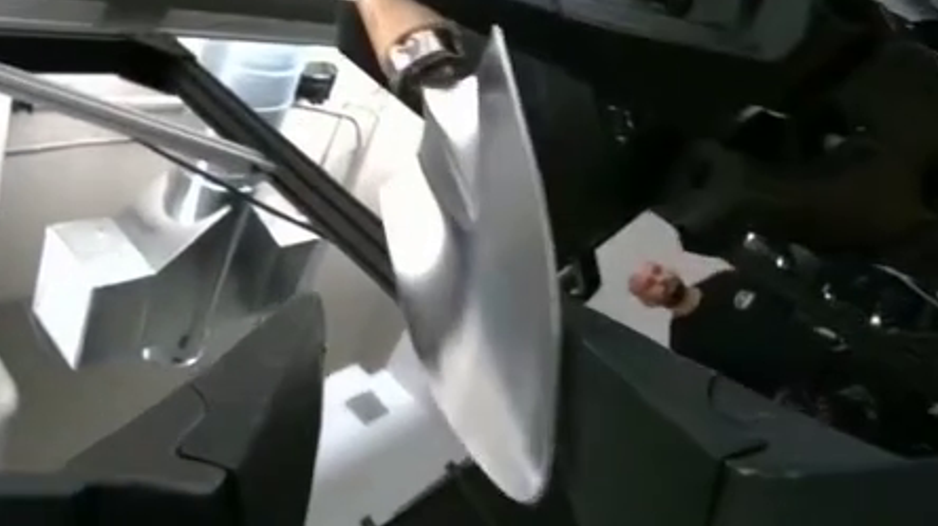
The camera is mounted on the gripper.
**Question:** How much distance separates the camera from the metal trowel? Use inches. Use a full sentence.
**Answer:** The metal trowel has a depth from the camera of 4.0 inches.

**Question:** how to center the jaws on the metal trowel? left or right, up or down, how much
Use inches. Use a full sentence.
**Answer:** Relative to where the gripper currently aims, the metal trowel lies 0.1 inches right and 0.8 inches up.

